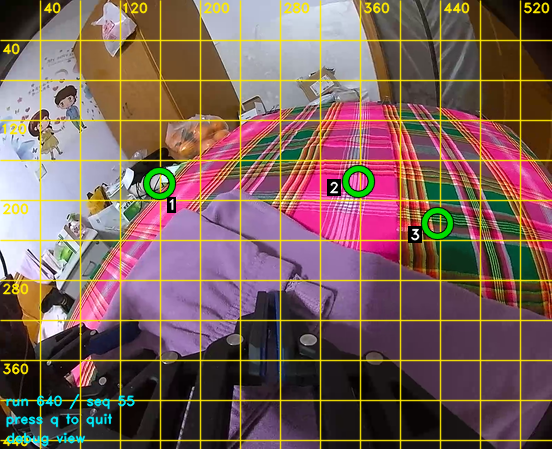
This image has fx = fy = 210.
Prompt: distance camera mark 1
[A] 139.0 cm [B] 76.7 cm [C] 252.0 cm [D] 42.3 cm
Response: [B]

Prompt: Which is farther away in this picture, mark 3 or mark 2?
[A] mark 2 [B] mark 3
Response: [A]

